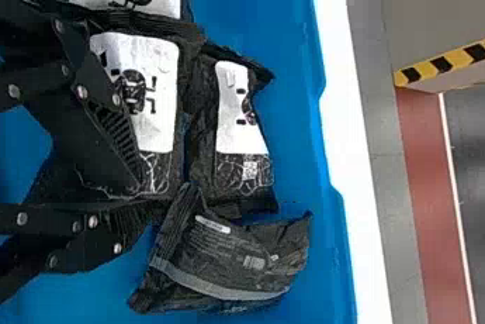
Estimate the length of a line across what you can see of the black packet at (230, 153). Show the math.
True span: about 13.3 cm
Endpoints: (227, 49), (233, 218)
Span in the image = sqrt((233 - 227)^2 + (218 - 49)^2) = 169 px
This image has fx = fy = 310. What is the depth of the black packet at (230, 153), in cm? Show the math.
Depth = focal length * true span / span in the image = 310 * 13.3 / 169 = 24.4 cm
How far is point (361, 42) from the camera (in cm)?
194.9
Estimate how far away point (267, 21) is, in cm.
26.3
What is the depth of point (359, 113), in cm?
41.4
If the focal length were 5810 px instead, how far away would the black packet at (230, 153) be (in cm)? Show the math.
Depth = focal length * true span / span in the image = 5810 * 13.3 / 169 = 457.2 cm
